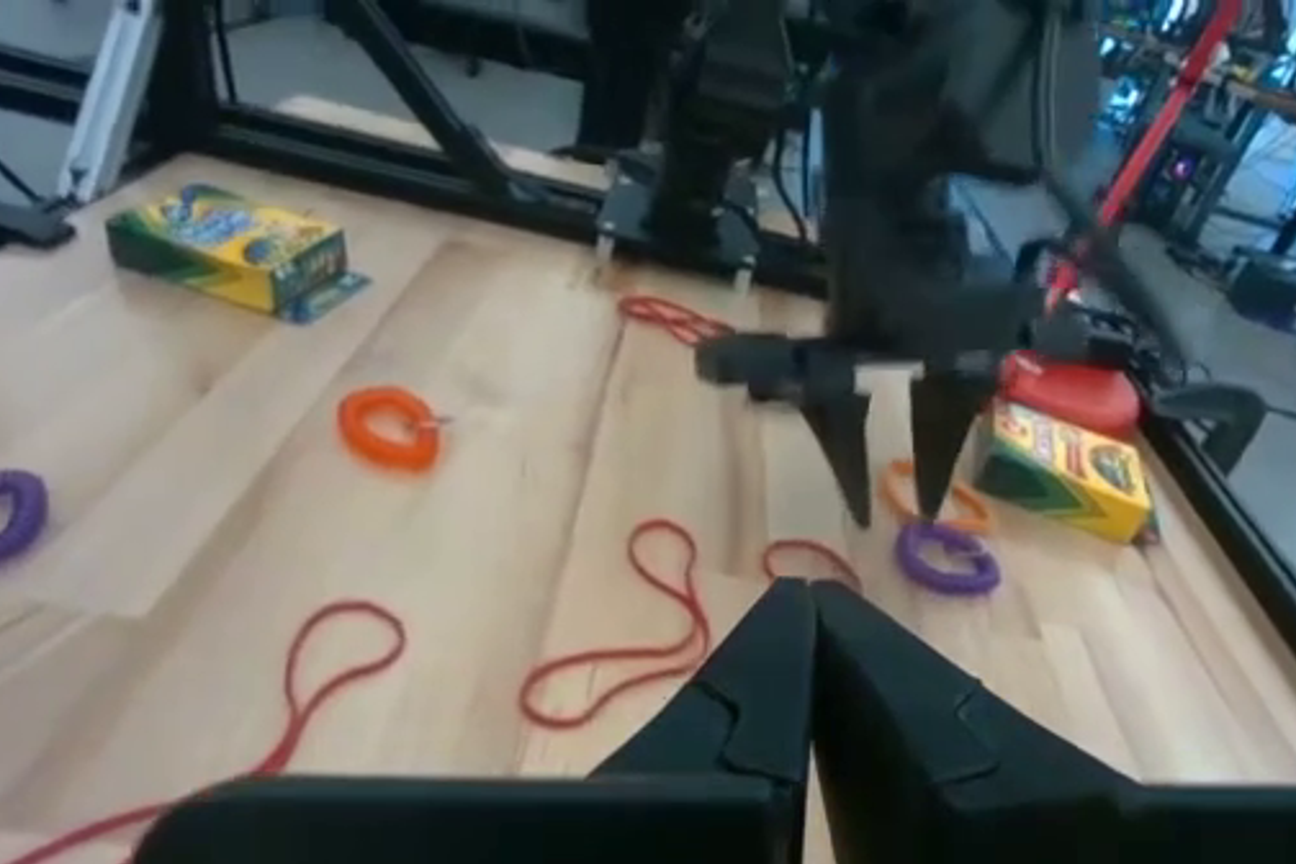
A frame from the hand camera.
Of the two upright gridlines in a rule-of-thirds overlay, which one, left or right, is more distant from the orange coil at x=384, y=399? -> right
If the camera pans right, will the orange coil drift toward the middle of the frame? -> no
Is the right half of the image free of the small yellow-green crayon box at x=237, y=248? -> yes
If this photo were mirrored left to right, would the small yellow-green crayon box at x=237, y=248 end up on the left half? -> no
